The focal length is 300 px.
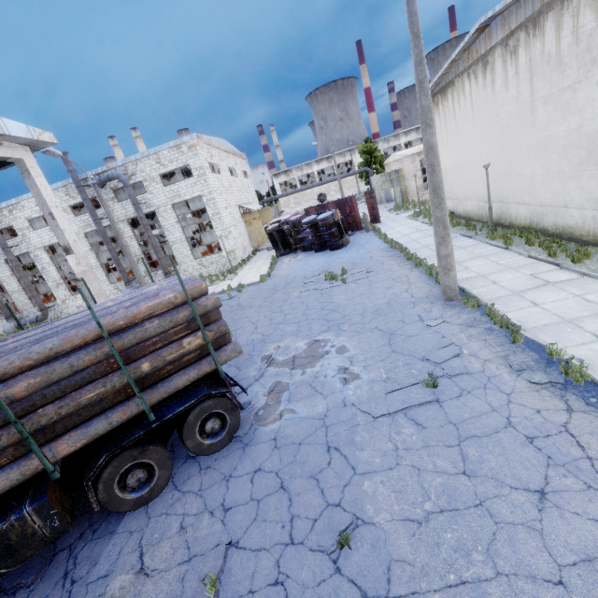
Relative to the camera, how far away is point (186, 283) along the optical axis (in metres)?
6.15

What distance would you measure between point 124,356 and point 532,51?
1635 centimetres

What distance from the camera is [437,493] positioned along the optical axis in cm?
442

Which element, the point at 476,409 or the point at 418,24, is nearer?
the point at 476,409

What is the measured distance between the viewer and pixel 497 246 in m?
13.1

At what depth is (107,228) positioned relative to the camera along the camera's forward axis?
45.8 meters

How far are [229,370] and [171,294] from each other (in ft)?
16.5

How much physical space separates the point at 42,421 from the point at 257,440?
377 cm

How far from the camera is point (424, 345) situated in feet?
26.1

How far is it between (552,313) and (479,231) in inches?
390

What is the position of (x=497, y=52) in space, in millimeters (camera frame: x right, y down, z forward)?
(8430, -10454, 12695)

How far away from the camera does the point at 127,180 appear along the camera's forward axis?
80.8ft

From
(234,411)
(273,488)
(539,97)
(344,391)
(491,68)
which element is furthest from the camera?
(491,68)

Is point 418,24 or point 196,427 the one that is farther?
point 418,24

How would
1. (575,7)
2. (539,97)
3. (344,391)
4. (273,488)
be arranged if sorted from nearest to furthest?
(273,488), (344,391), (575,7), (539,97)

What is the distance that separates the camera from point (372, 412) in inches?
245

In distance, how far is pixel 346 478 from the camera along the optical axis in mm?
5066

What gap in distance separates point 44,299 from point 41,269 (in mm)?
6192

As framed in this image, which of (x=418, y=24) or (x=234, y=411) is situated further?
(x=418, y=24)

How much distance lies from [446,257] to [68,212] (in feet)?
103

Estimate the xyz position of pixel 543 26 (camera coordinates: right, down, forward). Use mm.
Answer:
(8351, -9309, 10219)

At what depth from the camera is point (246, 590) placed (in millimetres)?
4000

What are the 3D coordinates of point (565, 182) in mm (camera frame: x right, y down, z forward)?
(9772, -4261, 10953)
